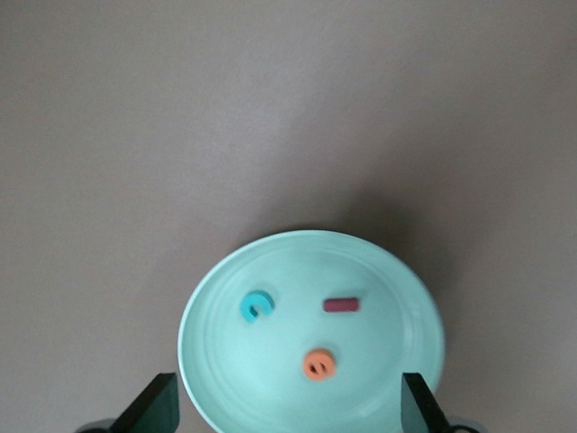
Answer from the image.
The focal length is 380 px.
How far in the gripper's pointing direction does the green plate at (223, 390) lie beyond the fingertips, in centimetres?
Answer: 13.1 centimetres
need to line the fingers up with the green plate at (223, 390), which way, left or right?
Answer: left
